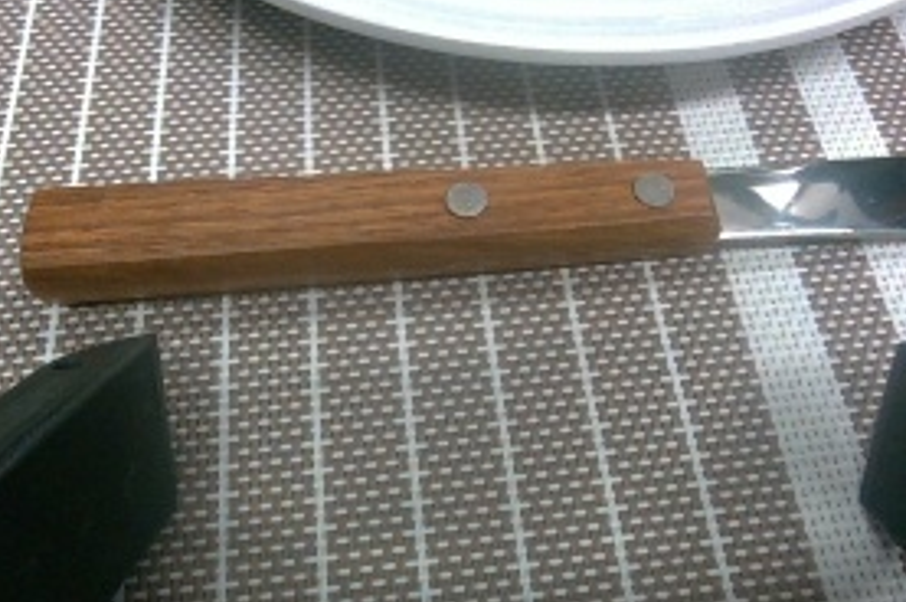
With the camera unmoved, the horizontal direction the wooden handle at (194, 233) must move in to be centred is right.
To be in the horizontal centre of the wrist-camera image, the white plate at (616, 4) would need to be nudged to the left.
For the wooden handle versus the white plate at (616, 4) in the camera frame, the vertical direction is down.
